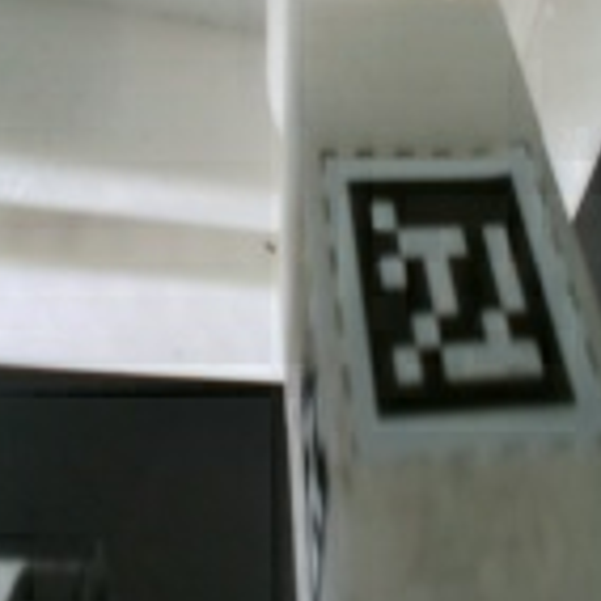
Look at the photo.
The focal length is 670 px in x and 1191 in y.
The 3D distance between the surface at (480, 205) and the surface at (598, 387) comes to 0.018 meters.
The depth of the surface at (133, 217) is 0.134 meters.
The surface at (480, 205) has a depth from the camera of 0.078 meters.
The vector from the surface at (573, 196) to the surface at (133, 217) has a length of 0.087 meters.
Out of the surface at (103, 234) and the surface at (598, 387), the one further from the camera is the surface at (103, 234).
